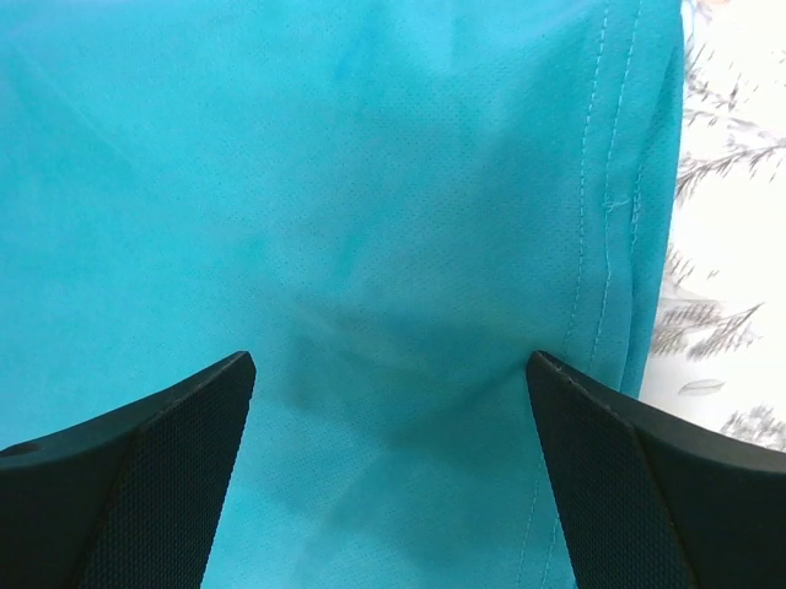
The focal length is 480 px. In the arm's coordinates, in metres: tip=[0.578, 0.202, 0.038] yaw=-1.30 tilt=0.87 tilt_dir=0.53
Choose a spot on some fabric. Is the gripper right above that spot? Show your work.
Fabric: at (716, 362)
Going straight down, the gripper lands at: (402, 354)
Offset right in the picture ≈ 0.095 m
Offset up in the picture ≈ 0.002 m
Picture right, in the arm's axes = (cos(yaw), sin(yaw)) = (cos(-1.30), sin(-1.30)) = (0.267, -0.964)
Picture up, in the arm's axes = (-sin(yaw), cos(yaw)) = (0.964, 0.267)
Move = offset right × picture right + offset up × picture up = 0.095 × (0.267, -0.964) + 0.002 × (0.964, 0.267) = (0.027, -0.091) m
New position = tip + move = (0.578, 0.202) + (0.027, -0.091) = (0.605, 0.111) m
Distance to move = √(0.027² + (-0.091)²) = 0.095 m
Lined up (within 0.02 m)? 0.095 ≥ 0.02, so no
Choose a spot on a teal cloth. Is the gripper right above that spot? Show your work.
Teal cloth: at (388, 196)
Going straight down, the gripper lands at: (402, 354)
Offset right in the picture ≈ -0.004 m
Offset up in the picture ≈ 0.053 m
Picture right, in the arm's axes = (cos(yaw), sin(yaw)) = (cos(-1.30), sin(-1.30)) = (0.267, -0.964)
Picture up, in the arm's axes = (-sin(yaw), cos(yaw)) = (0.964, 0.267)
Move = offset right × picture right + offset up × picture up = -0.004 × (0.267, -0.964) + 0.053 × (0.964, 0.267) = (0.050, 0.018) m
New position = tip + move = (0.578, 0.202) + (0.050, 0.018) = (0.628, 0.220) m
Distance to move = √(0.050² + 0.018²) = 0.053 m
Lined up (within 0.02 m)? 0.053 ≥ 0.02, so no
